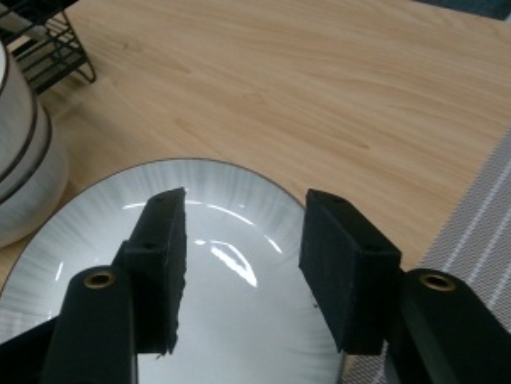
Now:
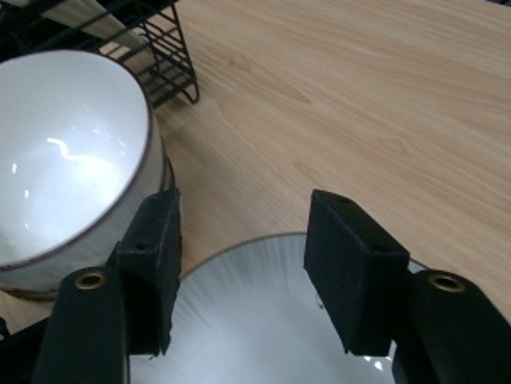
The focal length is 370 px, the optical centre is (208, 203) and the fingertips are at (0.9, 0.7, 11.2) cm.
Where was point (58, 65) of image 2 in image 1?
out of view
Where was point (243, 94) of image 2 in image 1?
[134, 70]
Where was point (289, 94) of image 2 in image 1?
[173, 67]
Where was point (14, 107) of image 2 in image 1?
out of view
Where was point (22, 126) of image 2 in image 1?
out of view
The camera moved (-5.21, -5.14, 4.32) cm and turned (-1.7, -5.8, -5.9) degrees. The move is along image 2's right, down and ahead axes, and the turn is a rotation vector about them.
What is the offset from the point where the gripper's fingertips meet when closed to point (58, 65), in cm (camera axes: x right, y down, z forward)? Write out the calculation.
Match in image 1: out of view, so can't triangulate
Depth by eye ≈ 18.8 cm
Right of the camera = (x − centre x) × depth ÷ focal length = (58 − 208) × 18.8 ÷ 370 = -7.6 cm
Down from the camera = (y − centre y) × depth ÷ focal length = (65 − 203) × 18.8 ÷ 370 = -7.0 cm
From the fingertips = (right, down, depth) − fingertips = (-7.6, -7.0, 18.8) − (0.9, 0.7, 11.2) = (-8.5, -7.7, 7.6) cm
Is that point where the fingertips would close? no
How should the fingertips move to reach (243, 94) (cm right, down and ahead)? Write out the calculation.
Match in image 1: (134, 70)
Lens distortion: small
Without the rotation = (134, 70) rotated by (1.7, 5.8, 5.9) degrees = (186, 54)
Shift in x = 186 − 243 = -57 px
Pixels from centre = 186 − 208 = -22 px
Depth = (focal length × move right − pixels from centre × move ahead) ÷ shift = (370 × (-5.21) − (-22) × 4.32) ÷ (-57) = (-1927.7 − (-95.04)) ÷ (-57) = -1832.66 ÷ (-57) = 32.2 cm
Right of the camera = (x − centre x) × depth ÷ focal length = (243 − 208) × 32.2 ÷ 370 = 3.0 cm
Down from the camera = (y − centre y) × depth ÷ focal length = (94 − 203) × 32.2 ÷ 370 = -9.5 cm
From the fingertips = (right, down, depth) − fingertips = (3.0, -9.5, 32.2) − (0.9, 0.7, 11.2) = (2.1, -10.2, 21.0) cm
Is that point where the fingertips would close? no
